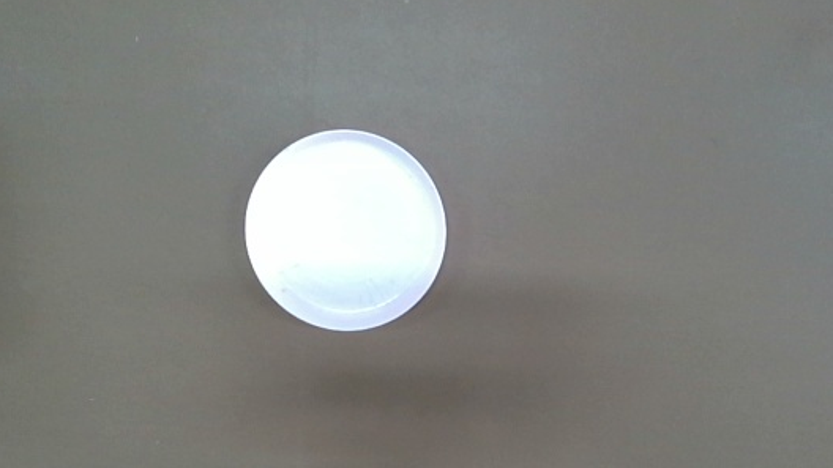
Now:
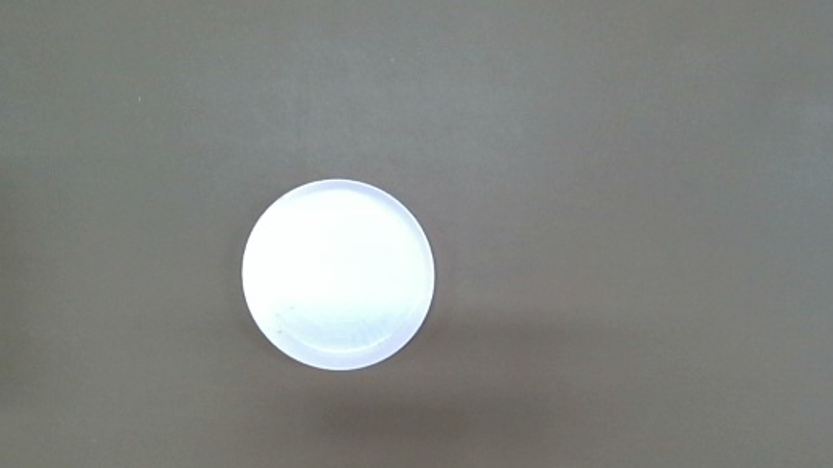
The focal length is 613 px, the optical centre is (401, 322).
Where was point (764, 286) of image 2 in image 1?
[788, 252]
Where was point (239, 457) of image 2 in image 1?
[240, 418]
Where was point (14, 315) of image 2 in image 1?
[7, 268]
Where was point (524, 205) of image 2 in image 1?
[542, 162]
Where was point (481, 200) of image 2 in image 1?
[497, 156]
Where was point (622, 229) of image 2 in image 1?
[643, 189]
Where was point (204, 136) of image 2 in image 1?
[205, 81]
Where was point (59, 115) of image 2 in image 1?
[50, 55]
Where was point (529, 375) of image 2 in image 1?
[540, 340]
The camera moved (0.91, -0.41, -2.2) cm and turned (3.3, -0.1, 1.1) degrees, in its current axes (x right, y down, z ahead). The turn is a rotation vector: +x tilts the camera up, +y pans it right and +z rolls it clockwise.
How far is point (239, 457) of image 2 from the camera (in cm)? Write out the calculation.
In image 1: (240, 418)
Lens distortion: small
With the camera's turn undone = (240, 418) rotated by (-3.3, 0.1, -1.1) degrees = (242, 458)
Disparity in x = 242 − 239 = 3 px, too small to triangulate
Depth ≈ 64.3 cm
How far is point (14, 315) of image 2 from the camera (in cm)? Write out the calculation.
In image 1: (7, 268)
Lens distortion: small
With the camera's turn undone = (7, 268) rotated by (-3.3, 0.1, -1.1) degrees = (9, 311)
Disparity in x = 9 − 14 = -5 px, too small to triangulate
Depth ≈ 61.0 cm
